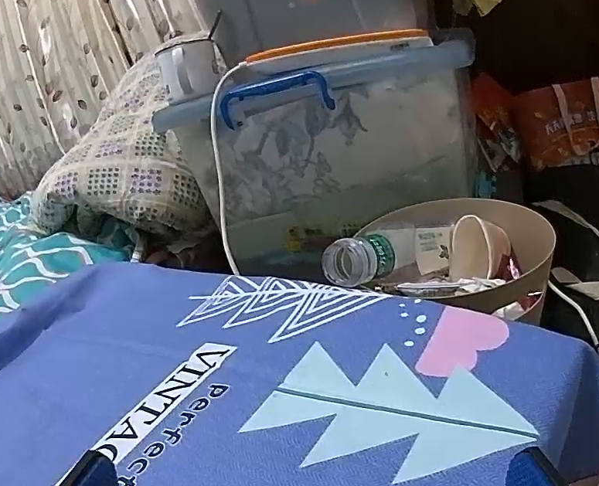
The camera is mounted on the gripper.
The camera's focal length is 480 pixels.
Question: What's the distance from my viewpoint to the surface at (346, 181)?
Answer: Approx. 64.5 centimeters

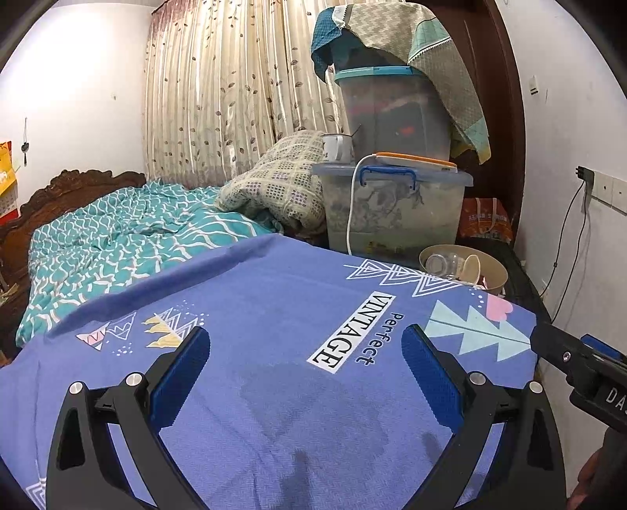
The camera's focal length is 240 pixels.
Question: What's the distance from my viewpoint to the surface at (256, 81)?
Answer: Approx. 118.0 centimeters

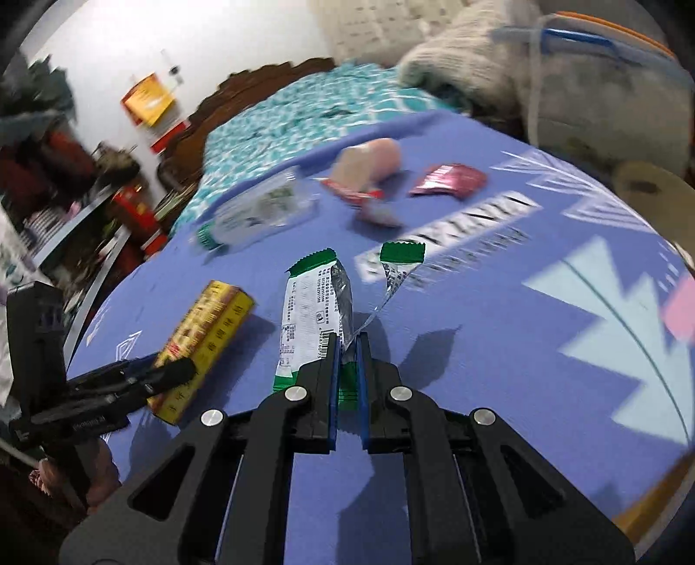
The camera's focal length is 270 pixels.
Question: What's the distance from my viewpoint to the surface at (404, 64)?
Answer: Approx. 57.1 centimeters

